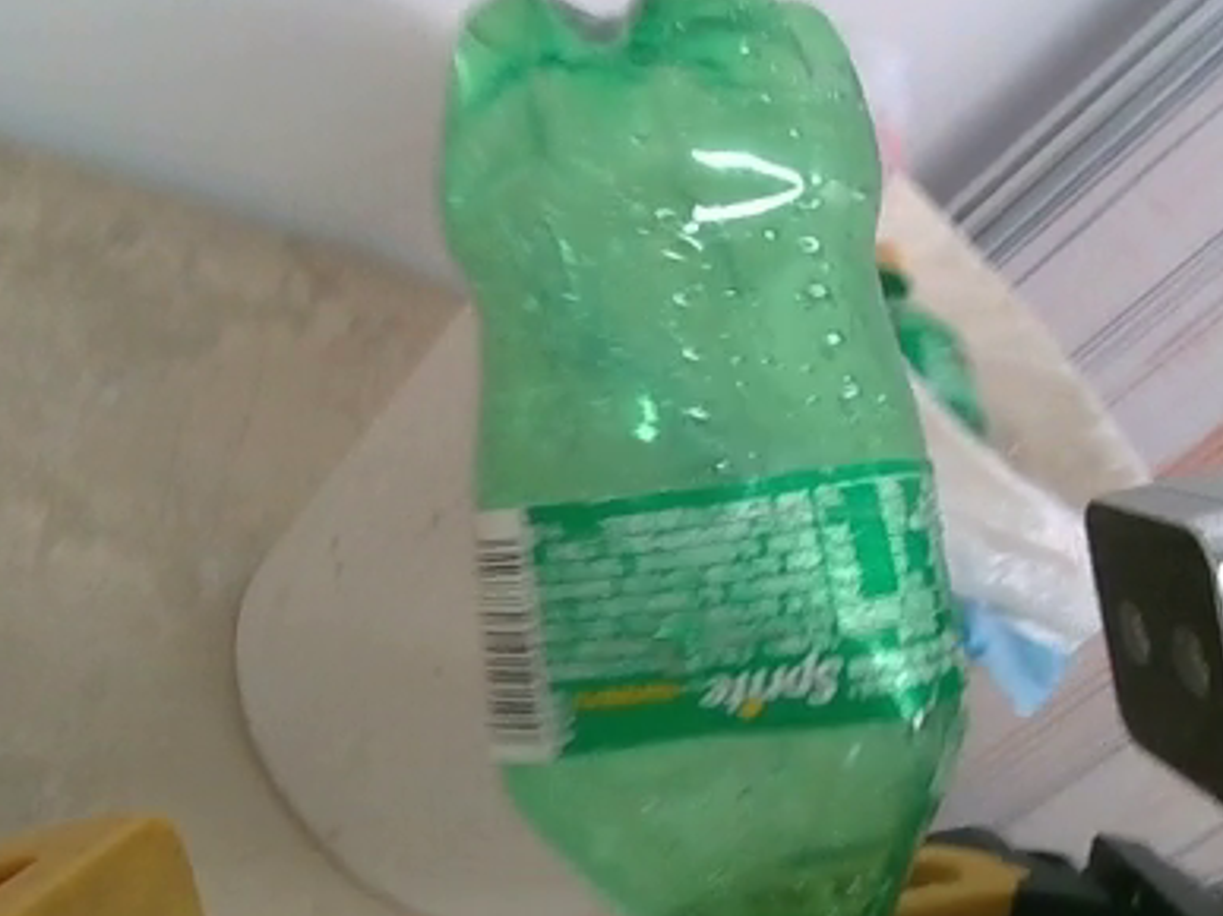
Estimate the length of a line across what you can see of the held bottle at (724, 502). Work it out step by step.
Actual size ≈ 5.9 cm
Edge pixels: (475, 540), (935, 471)
Apparent size = sqrt((935 - 475)^2 + (540 - 471)^2) = 465 px
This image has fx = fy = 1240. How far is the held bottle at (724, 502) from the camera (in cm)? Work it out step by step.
Depth = focal length * actual size / apparent size = 1240 * 5.9 / 465 = 15.7 cm
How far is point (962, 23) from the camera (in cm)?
88.4
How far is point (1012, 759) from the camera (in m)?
0.85
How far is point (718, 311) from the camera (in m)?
0.15
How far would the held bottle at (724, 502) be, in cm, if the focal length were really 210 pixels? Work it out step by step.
Depth = focal length * actual size / apparent size = 210 * 5.9 / 465 = 2.7 cm
